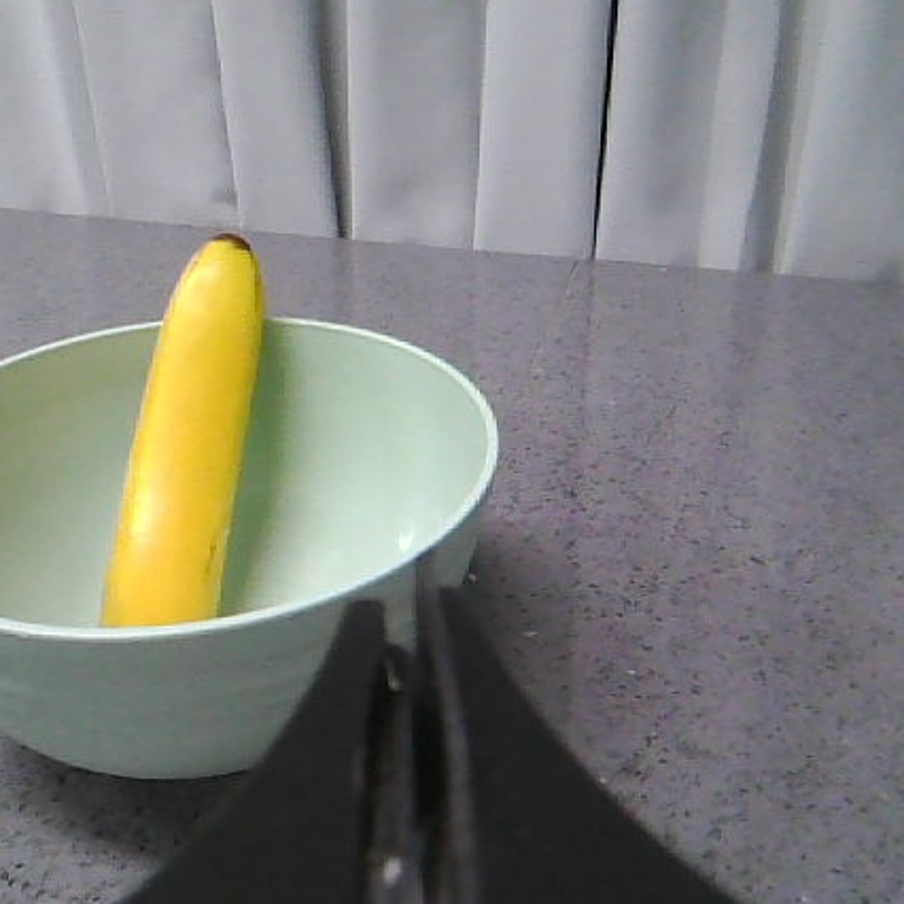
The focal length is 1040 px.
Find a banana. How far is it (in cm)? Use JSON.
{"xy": [166, 567], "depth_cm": 34.8}
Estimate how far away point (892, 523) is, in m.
0.450
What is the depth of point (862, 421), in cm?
53.3
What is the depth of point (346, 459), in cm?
41.5
